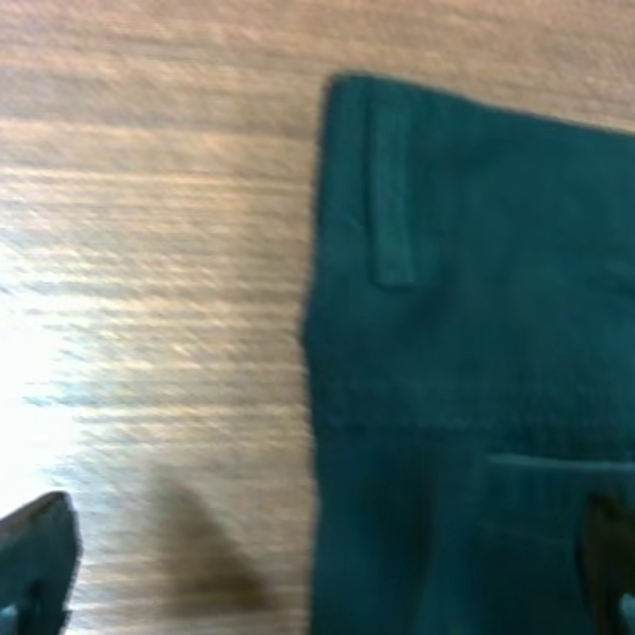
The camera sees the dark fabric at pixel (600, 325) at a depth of 16.2 centimeters.
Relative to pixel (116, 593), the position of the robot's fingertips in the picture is higher.
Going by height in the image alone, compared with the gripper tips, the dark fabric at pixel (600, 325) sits higher.
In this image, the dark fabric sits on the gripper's right.
